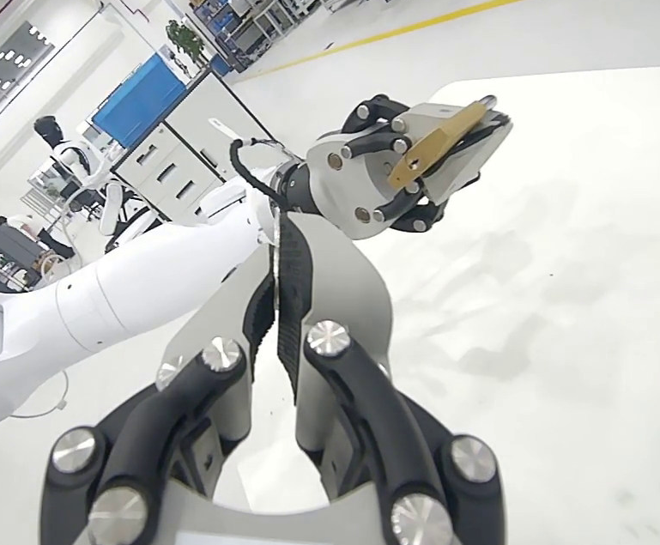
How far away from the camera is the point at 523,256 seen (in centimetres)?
39.7

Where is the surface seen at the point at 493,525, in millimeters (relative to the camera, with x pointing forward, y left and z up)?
(73, -26, -41)

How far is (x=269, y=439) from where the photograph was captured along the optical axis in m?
0.46

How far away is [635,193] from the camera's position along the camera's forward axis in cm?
36.3

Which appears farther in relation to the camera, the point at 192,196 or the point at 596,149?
the point at 192,196

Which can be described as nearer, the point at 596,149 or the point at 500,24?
the point at 596,149

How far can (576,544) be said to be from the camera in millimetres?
257

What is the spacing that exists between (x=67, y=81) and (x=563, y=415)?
6.59m

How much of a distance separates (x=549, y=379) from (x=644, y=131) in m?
0.24

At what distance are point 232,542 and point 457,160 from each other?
19.1cm

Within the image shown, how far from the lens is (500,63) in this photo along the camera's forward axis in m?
2.04

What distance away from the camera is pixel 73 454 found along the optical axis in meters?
0.07

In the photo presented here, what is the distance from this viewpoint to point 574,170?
0.42 m

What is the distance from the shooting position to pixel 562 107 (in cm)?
47.1

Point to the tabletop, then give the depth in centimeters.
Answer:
(600,292), 33.6 centimeters

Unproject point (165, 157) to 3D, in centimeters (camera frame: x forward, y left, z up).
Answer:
(195.1, 81.7, 59.0)

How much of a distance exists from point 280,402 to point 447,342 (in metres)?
0.20

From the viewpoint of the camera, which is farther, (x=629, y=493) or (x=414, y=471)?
(x=629, y=493)

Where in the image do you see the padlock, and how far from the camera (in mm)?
(437, 147), 198 mm
